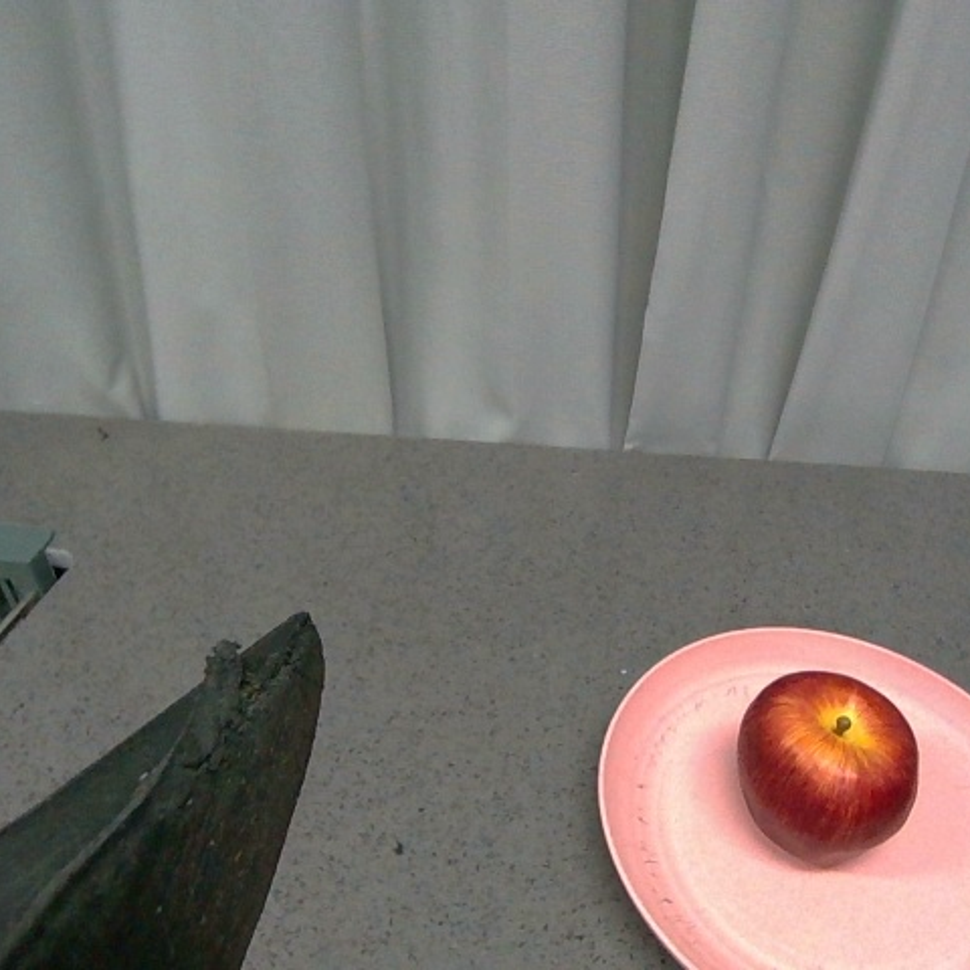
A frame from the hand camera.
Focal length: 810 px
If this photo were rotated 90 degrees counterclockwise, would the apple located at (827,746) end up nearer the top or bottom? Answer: Top
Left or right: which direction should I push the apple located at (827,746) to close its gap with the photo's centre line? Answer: Left
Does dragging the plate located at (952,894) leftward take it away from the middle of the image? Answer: No
